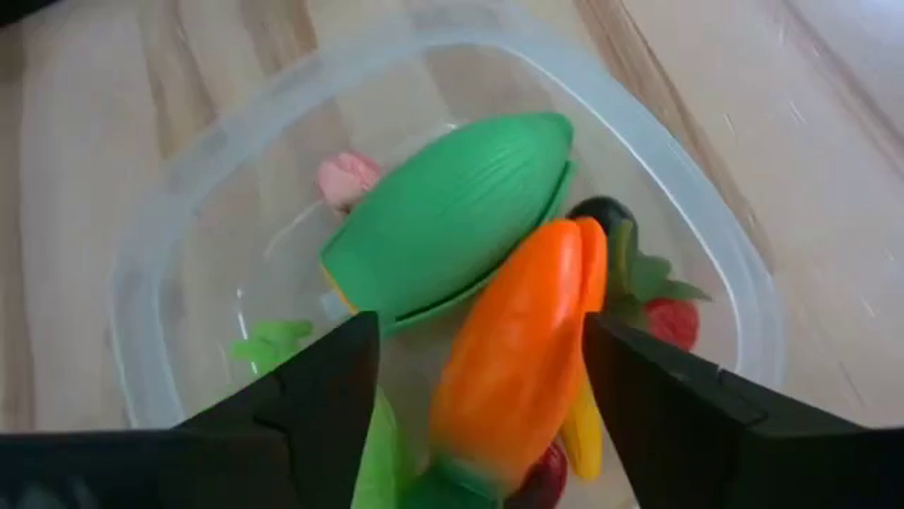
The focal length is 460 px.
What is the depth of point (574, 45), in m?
0.193
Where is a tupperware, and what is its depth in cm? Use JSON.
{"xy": [456, 62], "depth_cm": 20.1}
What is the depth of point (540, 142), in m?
0.134
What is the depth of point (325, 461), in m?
0.072
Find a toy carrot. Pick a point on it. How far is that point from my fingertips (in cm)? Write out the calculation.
Where the fingertips would meet: at (495, 332), depth ≈ 10.9 cm
Toy carrot: at (503, 398), depth ≈ 11.2 cm
Forward = object depth − fingertip depth = 11.2 − 10.9 = 0.3 cm
Right of the fingertips ≈ 0.2 cm
Down from the fingertips ≈ 1.6 cm
Distance = √(forward² + right² + down²) = √(0.3² + 0.2² + 1.6²) = 1.6 cm
